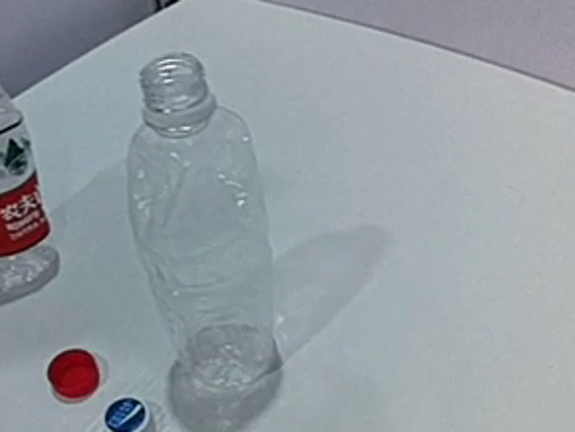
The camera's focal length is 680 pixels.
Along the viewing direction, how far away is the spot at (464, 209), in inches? From the lens, the spot at (464, 209) is about 19.2 inches away.
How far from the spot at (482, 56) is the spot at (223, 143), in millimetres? Straight-line distance, the spot at (223, 143) to the spot at (482, 56): 456 millimetres.
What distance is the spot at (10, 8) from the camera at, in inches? The spot at (10, 8) is at a depth of 27.9 inches.
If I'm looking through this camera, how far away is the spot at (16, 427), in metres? In this image, the depth of the spot at (16, 427) is roughly 0.389 metres.
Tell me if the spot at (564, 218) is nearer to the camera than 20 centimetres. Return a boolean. False
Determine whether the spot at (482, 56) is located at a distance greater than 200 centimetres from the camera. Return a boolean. False
